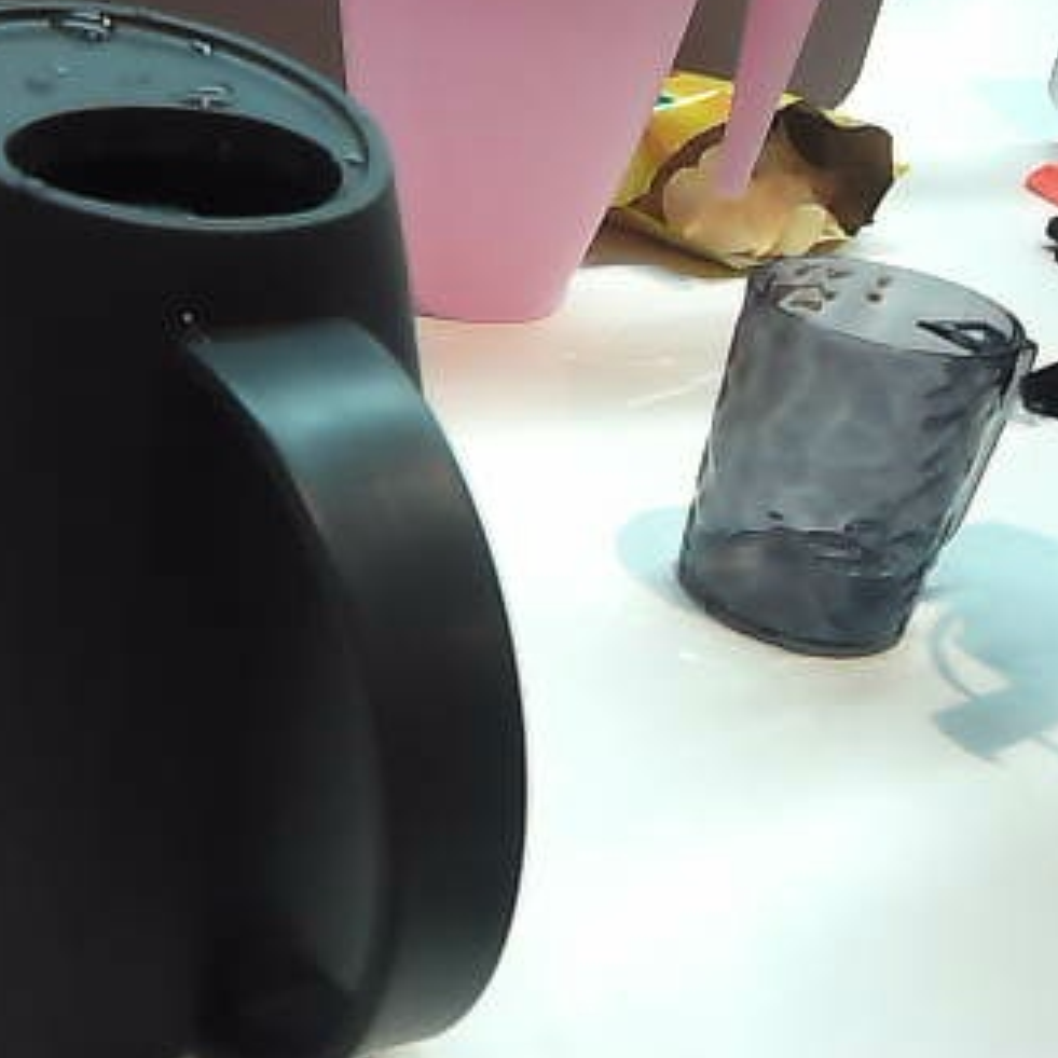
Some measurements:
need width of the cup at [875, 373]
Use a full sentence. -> To grasp the cup at [875, 373], the gripper must open about 7.5 cm.
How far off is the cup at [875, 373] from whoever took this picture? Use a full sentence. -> In this image, the depth of the cup at [875, 373] is roughly 39.7 cm.
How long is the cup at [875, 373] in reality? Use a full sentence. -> The true length of the cup at [875, 373], not its pixel size, is 11.5 cm.
